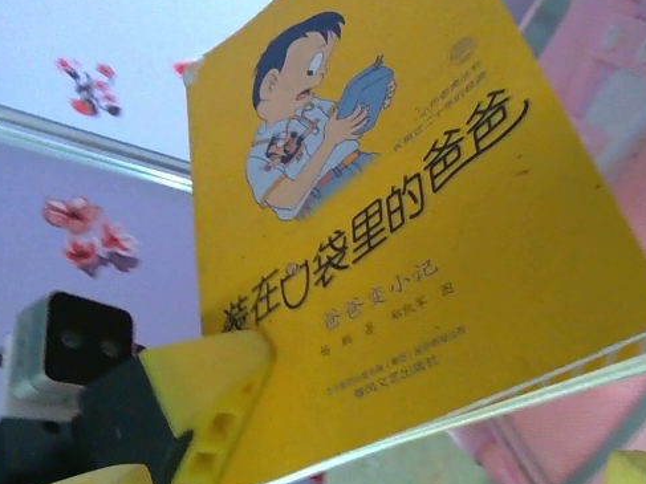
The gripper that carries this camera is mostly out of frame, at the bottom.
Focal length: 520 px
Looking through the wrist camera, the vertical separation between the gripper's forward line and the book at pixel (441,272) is 0.6 inches up.
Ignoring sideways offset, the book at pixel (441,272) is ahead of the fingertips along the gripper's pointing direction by 2.2 inches.
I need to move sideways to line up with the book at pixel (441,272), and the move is 0.7 inches to the right.
